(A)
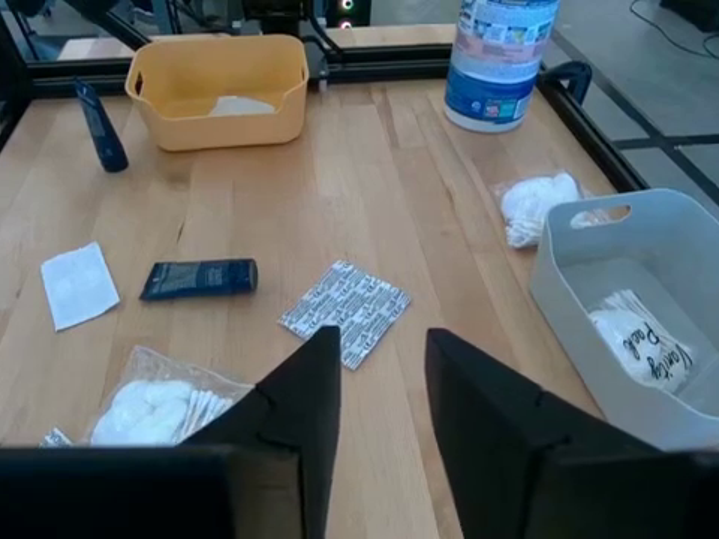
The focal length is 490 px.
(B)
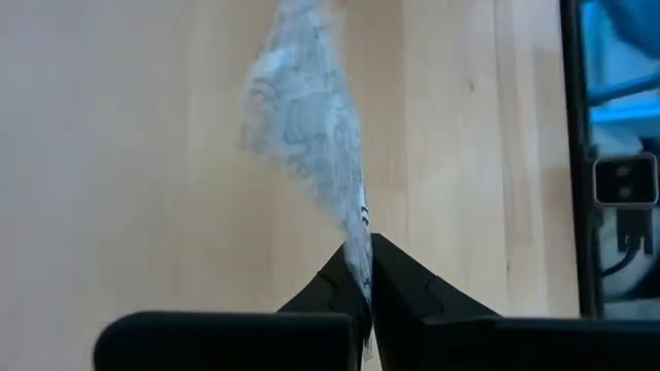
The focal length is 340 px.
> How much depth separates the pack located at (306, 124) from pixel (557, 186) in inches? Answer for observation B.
7.5 inches.
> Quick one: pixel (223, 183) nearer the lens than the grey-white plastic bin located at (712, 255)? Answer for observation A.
Nope.
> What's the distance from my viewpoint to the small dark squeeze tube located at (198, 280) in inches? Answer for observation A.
16.6 inches.
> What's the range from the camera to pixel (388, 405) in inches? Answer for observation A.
14.7 inches.
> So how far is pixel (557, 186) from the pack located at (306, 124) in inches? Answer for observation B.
11.2 inches.
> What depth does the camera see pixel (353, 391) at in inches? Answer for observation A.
14.9 inches.
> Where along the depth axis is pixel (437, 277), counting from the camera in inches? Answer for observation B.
2.9 inches.
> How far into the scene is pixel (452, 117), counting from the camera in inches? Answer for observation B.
10.0 inches.
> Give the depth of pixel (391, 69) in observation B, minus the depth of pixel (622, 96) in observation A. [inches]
-87.1 inches.
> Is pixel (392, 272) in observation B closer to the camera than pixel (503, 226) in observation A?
Yep.
